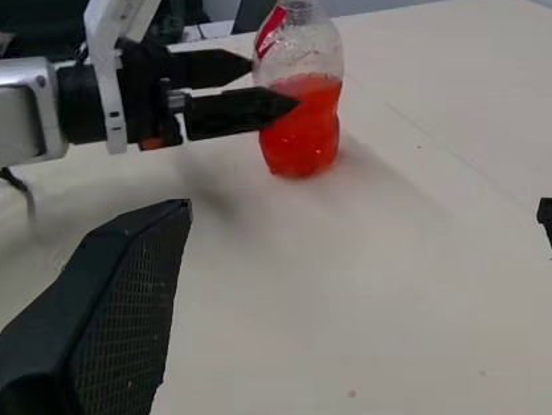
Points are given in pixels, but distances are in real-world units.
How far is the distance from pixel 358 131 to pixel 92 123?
233 mm

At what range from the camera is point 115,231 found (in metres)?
0.08

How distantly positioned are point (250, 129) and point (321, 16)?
92 millimetres

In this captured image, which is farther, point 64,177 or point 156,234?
point 64,177

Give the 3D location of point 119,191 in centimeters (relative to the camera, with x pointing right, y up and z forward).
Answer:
(-11.5, 1.2, 39.6)

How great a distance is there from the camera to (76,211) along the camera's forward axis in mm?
378

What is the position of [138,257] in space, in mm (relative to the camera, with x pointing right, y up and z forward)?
(-20, -7, 78)

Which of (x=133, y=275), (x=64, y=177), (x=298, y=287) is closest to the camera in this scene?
(x=133, y=275)

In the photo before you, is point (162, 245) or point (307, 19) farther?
point (307, 19)

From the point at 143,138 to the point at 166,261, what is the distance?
0.853 ft

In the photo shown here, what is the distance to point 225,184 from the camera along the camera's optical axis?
1.306 ft

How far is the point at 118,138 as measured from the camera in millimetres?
322

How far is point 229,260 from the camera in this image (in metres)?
0.33

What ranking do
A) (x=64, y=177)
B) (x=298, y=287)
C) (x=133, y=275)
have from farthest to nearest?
(x=64, y=177) → (x=298, y=287) → (x=133, y=275)

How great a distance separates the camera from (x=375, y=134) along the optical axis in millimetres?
456

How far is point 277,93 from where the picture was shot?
350 millimetres

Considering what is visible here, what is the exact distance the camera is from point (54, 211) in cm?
38.0

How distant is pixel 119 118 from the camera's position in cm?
31.4

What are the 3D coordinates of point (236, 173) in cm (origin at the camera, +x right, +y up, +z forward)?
(-3.0, 2.7, 41.2)

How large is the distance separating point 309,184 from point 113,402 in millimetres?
331

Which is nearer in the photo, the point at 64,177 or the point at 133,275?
the point at 133,275

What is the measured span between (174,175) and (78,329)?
1.163 feet

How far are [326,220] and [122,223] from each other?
11.14 inches
